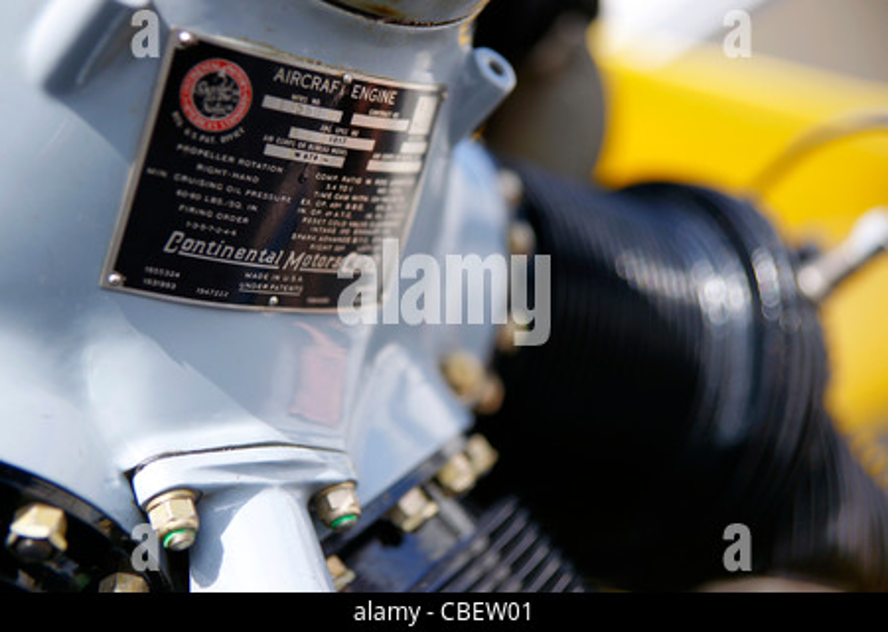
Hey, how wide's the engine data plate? 7.9 centimeters wide.
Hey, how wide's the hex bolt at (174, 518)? 1.5 centimeters wide.
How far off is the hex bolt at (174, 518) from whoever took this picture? Maybe 38.2 centimeters.
